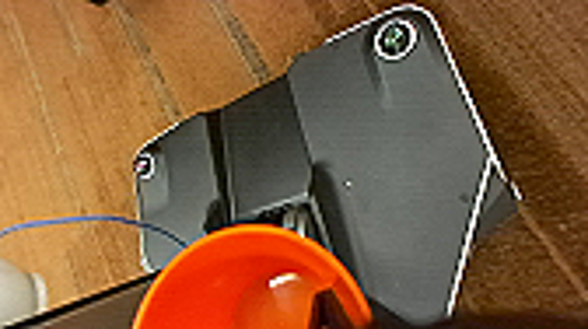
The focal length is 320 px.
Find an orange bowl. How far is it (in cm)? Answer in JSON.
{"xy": [243, 281], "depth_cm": 17.1}
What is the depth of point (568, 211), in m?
0.576
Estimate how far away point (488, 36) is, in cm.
63.1
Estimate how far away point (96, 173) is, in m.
1.176
